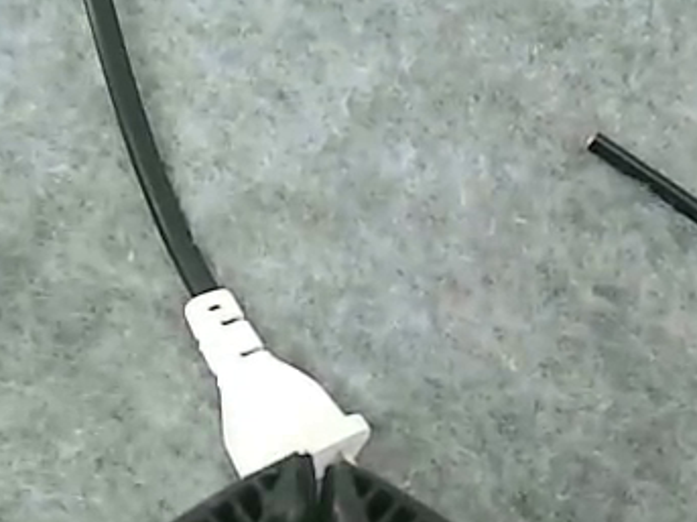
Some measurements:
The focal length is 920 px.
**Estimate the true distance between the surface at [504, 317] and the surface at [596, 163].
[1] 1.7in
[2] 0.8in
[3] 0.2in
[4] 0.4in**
1

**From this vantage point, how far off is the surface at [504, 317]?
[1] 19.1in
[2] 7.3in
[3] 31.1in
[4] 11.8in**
2

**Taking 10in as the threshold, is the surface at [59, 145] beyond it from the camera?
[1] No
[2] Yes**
1

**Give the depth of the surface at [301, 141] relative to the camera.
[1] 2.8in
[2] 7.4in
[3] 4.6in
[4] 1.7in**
2

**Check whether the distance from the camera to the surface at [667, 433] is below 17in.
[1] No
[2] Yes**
2

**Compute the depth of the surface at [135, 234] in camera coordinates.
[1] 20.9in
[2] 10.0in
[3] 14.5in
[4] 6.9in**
4

